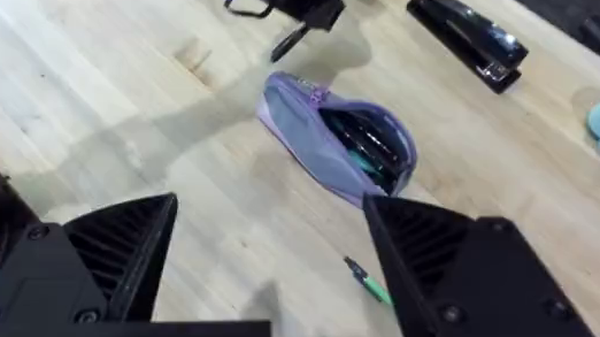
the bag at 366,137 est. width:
10.5 centimetres
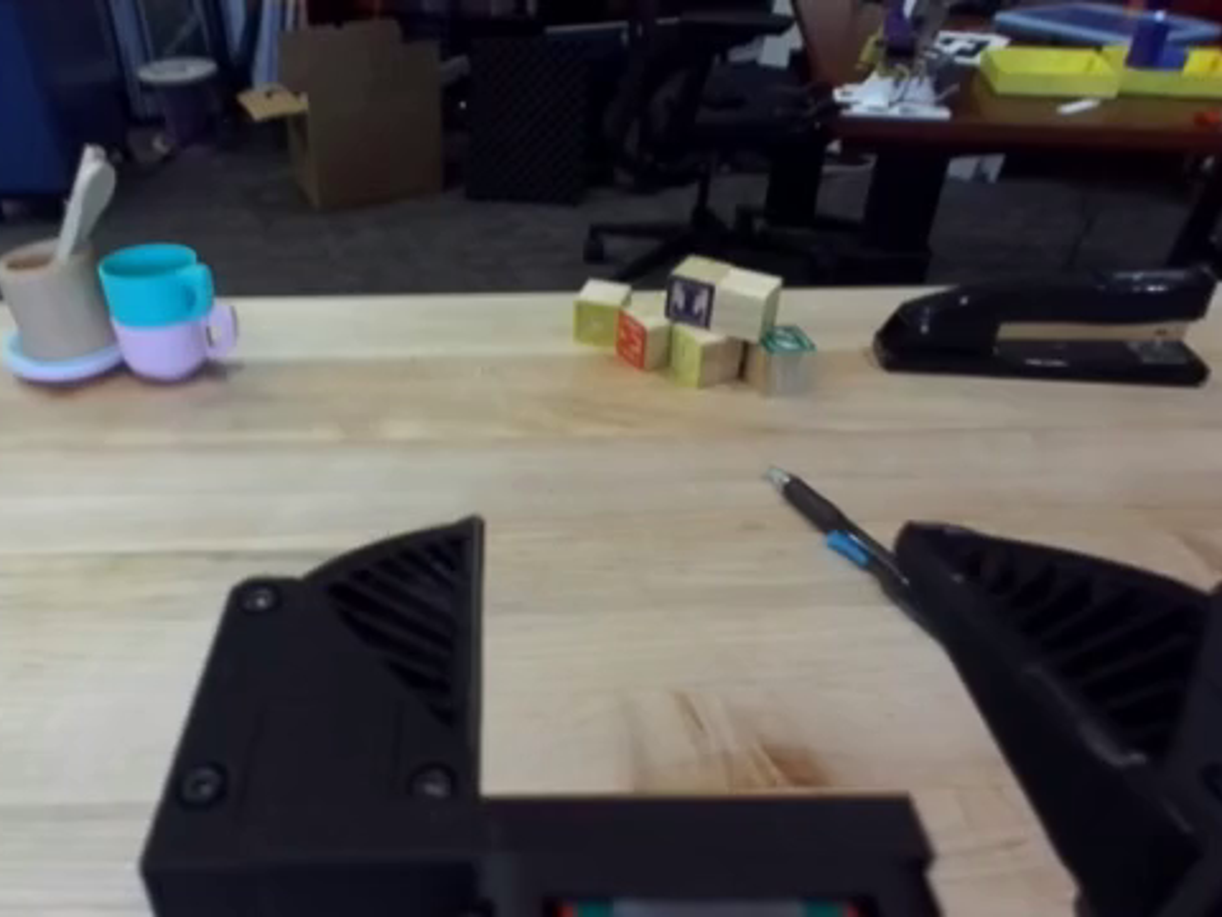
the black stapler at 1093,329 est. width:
5.9 centimetres
